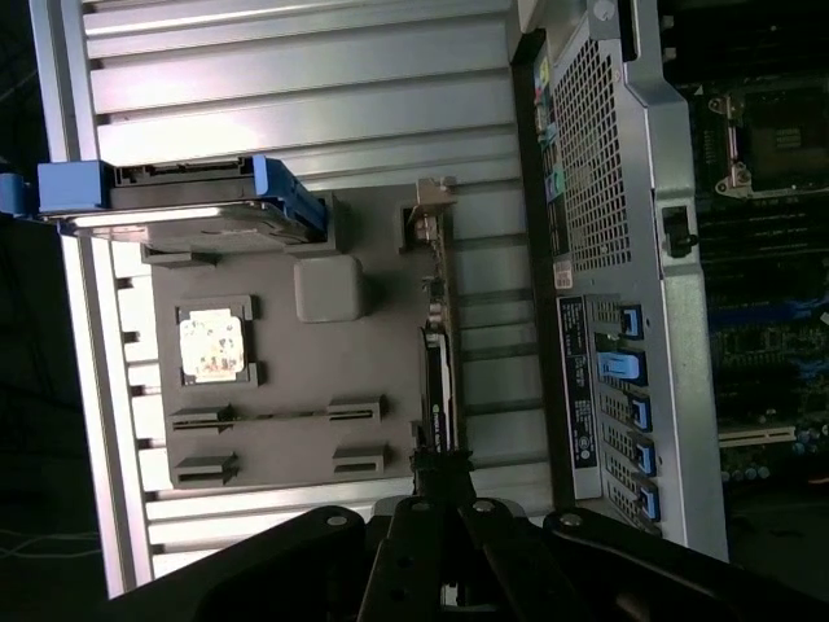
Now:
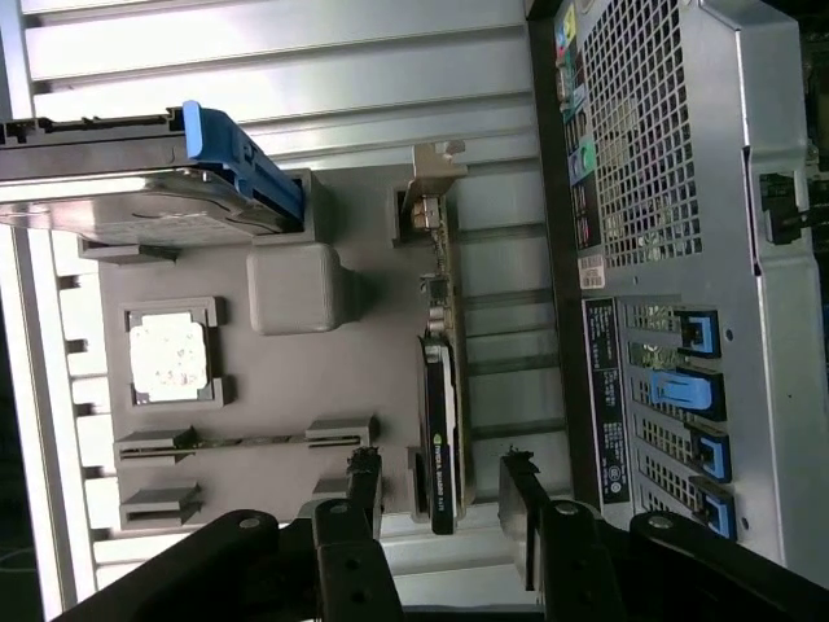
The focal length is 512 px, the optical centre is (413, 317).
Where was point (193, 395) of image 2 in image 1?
[232, 377]
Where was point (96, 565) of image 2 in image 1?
[148, 522]
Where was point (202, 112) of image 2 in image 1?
[267, 161]
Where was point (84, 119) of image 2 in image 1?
[179, 165]
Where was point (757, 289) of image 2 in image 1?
[661, 289]
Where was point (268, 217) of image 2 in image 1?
[300, 230]
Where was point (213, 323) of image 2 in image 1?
[249, 317]
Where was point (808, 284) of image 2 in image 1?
[697, 285]
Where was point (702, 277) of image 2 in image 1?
[632, 280]
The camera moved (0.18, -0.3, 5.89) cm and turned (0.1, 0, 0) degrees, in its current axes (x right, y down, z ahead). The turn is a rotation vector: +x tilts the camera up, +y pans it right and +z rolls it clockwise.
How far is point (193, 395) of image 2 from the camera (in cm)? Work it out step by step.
In image 1: (232, 377)
Lens distortion: small
Without the rotation = (232, 377) rotated by (-0.1, 0, 0) degrees = (232, 378)
Shift in x = 232 - 193 = 39 px
Pixels from centre = 232 - 413 = -181 px
Depth = (focal length × move right - pixels from centre × move ahead) / shift = (512 × 0.18 - (-181) × 5.89) / 39 = (92.16 - (-1066.09)) / 39 = 1158.25 / 39 = 29.7 cm
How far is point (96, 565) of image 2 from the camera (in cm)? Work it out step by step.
In image 1: (148, 522)
Lens distortion: small
Without the rotation = (148, 522) rotated by (-0.1, 0, 0) degrees = (148, 523)
Shift in x = 148 - 96 = 52 px
Pixels from centre = 148 - 413 = -265 px
Depth = (focal length × move right - pixels from centre × move ahead) / shift = (512 × 0.18 - (-265) × 5.89) / 52 = (92.16 - (-1560.85)) / 52 = 1653.01 / 52 = 31.8 cm
